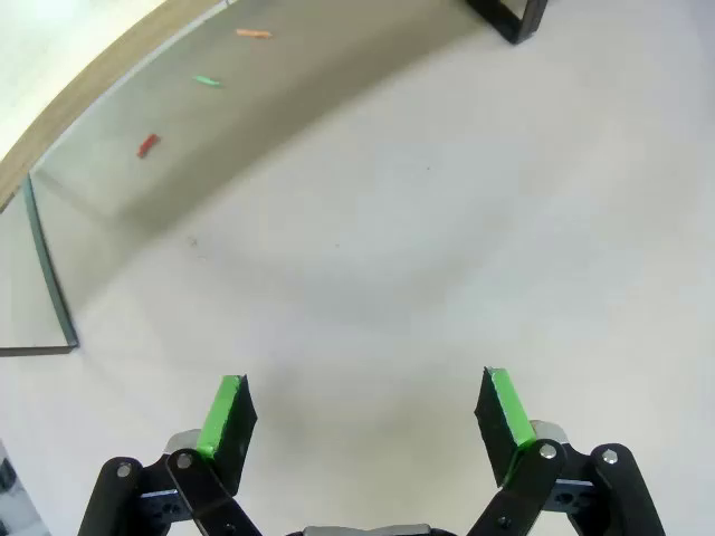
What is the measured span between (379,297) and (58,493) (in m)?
0.331

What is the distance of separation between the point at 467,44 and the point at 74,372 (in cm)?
38.0

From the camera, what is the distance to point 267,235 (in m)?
0.246

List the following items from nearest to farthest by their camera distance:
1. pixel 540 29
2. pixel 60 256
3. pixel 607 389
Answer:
pixel 607 389 < pixel 540 29 < pixel 60 256

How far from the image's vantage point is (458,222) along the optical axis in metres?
0.233

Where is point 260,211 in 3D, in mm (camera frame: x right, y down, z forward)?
(-62, -40, 248)

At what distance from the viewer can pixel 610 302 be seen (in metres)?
0.218

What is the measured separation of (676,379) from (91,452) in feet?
1.414

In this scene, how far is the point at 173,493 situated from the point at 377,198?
0.638 feet

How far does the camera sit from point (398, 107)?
245 mm

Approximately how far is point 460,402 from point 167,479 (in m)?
0.176

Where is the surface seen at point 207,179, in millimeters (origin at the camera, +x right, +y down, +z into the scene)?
(-102, -64, 255)

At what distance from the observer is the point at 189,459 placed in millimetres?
90

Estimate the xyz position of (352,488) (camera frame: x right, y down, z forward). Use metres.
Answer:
(-0.004, 0.131, 0.225)

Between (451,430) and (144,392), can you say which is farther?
(144,392)

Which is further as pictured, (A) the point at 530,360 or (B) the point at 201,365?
(B) the point at 201,365

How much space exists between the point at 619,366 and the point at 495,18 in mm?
252

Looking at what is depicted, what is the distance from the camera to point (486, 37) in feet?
0.796

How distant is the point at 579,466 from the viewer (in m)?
0.087

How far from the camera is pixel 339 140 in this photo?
24.7cm

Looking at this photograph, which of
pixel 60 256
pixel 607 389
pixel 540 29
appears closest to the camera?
pixel 607 389

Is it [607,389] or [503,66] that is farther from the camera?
[503,66]

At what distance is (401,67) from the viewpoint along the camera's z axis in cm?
24.7
